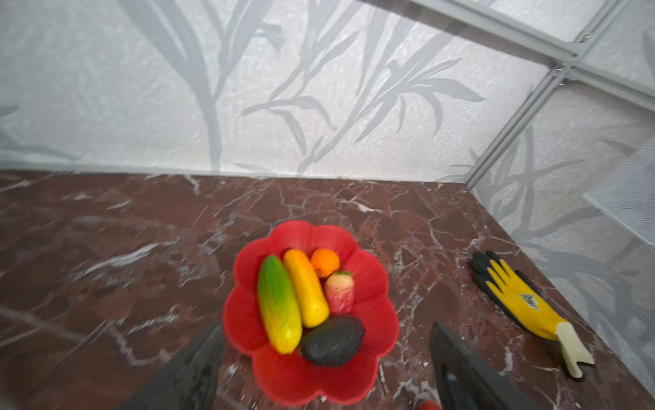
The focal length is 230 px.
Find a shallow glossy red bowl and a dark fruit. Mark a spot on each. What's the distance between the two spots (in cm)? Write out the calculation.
Shallow glossy red bowl: at (292, 380), depth ≈ 27.6 cm
Dark fruit: at (331, 345), depth ≈ 30.1 cm
Offset in the image plane ≈ 5.4 cm
Depth offset = 30.1 - 27.6 = 2.5 cm
Distance = √(offset in the image plane² + depth offset²) = √(5.4² + 2.5²) = 6.0 cm
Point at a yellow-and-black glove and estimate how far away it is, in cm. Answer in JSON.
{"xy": [510, 289], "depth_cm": 47.9}
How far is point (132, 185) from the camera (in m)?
0.44
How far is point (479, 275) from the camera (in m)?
0.50
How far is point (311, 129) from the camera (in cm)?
54.3
